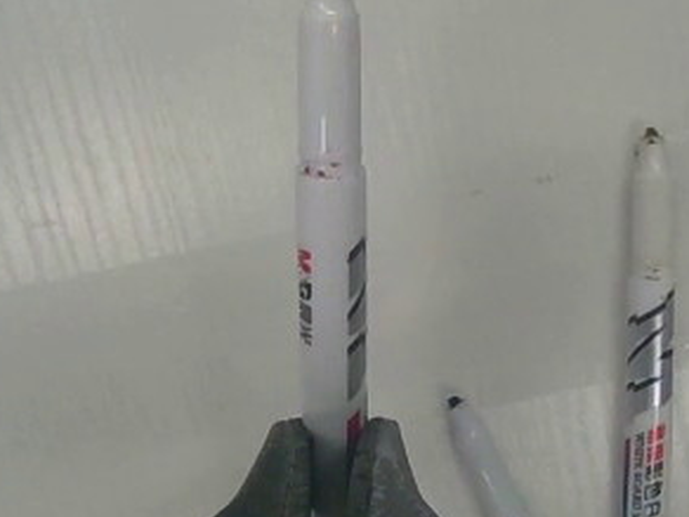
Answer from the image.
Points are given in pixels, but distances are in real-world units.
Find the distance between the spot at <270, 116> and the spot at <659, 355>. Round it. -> 10 cm
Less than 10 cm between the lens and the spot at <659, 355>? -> no
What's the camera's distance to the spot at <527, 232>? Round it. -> 20 cm
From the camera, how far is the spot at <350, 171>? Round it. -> 12 cm
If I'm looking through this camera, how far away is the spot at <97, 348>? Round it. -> 20 cm
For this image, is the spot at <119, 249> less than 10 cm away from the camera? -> no
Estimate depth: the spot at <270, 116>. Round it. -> 20 cm
